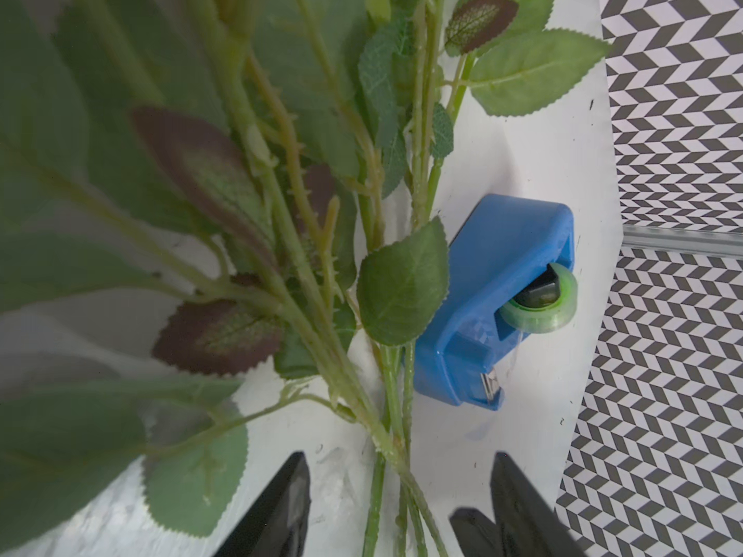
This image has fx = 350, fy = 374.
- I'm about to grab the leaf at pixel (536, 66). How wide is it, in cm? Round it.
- 3 cm
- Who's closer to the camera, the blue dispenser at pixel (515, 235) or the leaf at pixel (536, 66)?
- the leaf
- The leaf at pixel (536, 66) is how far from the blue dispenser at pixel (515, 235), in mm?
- 75 mm
